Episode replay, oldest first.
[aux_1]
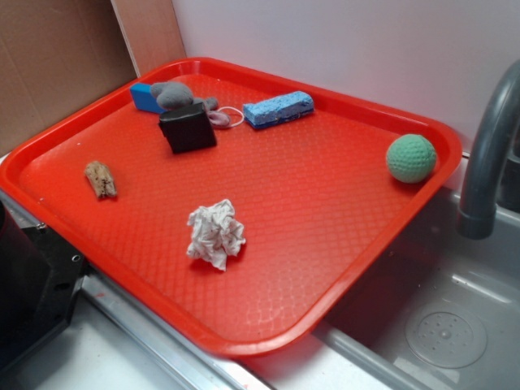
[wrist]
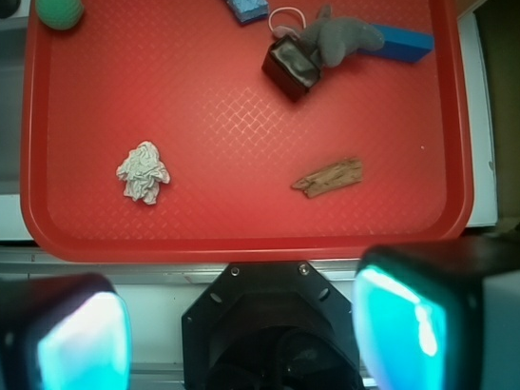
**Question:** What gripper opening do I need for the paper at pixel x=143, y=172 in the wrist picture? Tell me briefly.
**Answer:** The paper at pixel x=143, y=172 in the wrist picture: about 1.4 inches.

